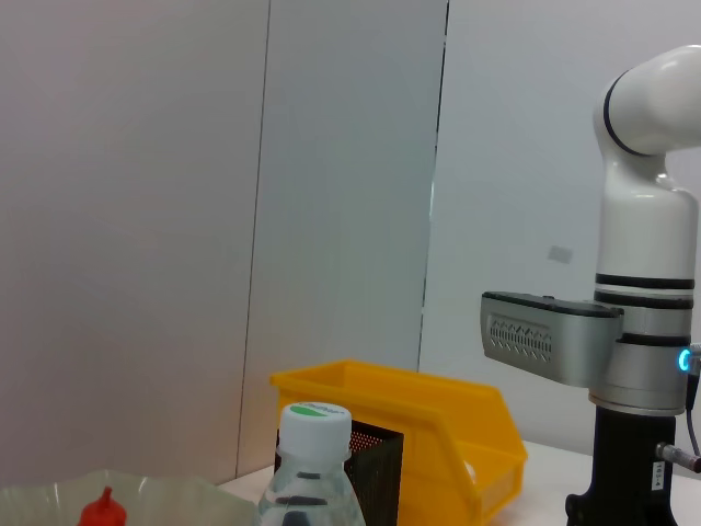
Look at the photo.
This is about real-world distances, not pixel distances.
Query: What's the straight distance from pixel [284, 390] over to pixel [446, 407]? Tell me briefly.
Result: Around 17.3 cm.
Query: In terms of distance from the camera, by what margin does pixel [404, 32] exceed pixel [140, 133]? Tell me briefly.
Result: By about 35.2 cm.
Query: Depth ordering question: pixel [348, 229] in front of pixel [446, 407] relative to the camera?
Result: no
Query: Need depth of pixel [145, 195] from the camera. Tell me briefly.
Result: Pixel [145, 195] sits about 57.6 cm away.
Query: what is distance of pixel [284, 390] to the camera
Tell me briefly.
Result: Maybe 63.9 cm.
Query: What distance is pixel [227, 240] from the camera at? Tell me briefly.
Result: It's about 66.4 cm away.
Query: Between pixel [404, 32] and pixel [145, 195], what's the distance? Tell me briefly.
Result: Around 50.0 cm, point to point.
